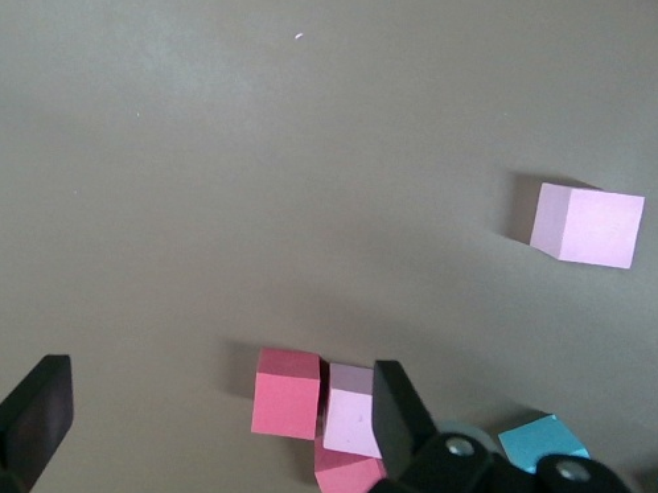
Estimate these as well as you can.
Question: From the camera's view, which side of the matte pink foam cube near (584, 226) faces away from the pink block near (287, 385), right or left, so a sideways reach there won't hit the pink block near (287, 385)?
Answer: right

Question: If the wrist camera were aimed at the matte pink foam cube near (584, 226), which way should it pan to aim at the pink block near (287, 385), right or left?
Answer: left

